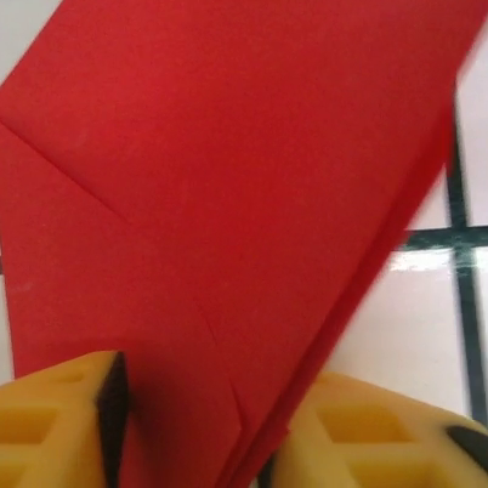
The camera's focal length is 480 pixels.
The red paper at (237, 81) is the target. How far do I shift sideways and vertically to align, in inches? Round it. Reply in plain English. Answer: About 0 in to the right and 2 in up.
How far should I advance the hand so its fingertips are level with the red paper at (237, 81), in inches? Round it. Reply in plain English. Answer: It's 1 in.
